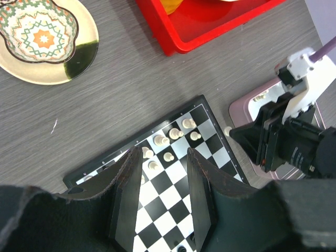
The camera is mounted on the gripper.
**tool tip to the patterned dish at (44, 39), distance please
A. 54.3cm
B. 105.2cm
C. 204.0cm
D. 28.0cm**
D.

